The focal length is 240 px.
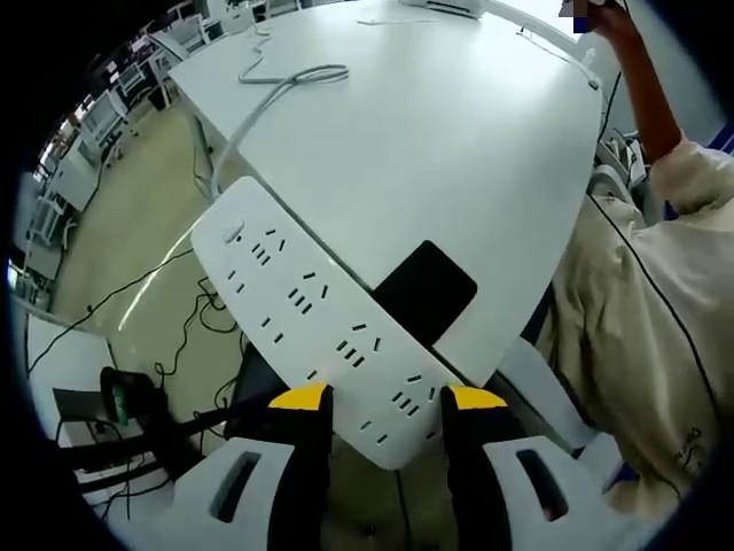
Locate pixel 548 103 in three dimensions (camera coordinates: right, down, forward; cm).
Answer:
(30.2, -31.3, 27.2)

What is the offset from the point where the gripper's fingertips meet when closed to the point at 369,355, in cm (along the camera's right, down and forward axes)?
(-0.5, -0.7, 0.5)

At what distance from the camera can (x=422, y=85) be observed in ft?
0.765

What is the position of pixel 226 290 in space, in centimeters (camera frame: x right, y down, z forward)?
(-10.4, 1.0, 13.7)

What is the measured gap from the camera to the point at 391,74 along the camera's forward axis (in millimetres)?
239

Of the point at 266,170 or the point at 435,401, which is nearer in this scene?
the point at 435,401

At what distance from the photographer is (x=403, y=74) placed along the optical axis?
24.2cm

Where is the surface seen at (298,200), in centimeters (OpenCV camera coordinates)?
(-6.4, -5.8, 16.9)

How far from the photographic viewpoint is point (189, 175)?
1086 mm

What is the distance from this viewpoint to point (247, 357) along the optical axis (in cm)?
78.4

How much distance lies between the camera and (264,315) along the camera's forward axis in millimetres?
133

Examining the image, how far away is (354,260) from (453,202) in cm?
8.9

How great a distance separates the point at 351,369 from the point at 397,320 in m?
0.041

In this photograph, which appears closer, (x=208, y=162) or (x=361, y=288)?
(x=361, y=288)

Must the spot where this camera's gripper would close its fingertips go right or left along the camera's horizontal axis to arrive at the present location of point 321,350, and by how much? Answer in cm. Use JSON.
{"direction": "left", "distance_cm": 3.2}

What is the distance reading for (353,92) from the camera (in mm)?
218

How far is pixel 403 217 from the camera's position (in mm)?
170

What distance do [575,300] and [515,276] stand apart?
0.695 ft

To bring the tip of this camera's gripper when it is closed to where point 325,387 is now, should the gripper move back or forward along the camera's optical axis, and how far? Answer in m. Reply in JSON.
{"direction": "back", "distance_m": 0.027}

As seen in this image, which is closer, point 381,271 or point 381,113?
point 381,271

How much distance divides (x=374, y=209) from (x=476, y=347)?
0.391ft

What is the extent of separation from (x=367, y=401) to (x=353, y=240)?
0.103 meters

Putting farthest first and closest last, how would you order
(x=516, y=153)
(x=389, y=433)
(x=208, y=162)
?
(x=208, y=162), (x=516, y=153), (x=389, y=433)

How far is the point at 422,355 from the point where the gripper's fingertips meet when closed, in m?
0.026

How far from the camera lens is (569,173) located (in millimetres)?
210

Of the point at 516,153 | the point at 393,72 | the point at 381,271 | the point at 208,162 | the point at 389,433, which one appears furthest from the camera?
the point at 208,162

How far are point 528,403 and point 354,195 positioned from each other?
0.302 meters
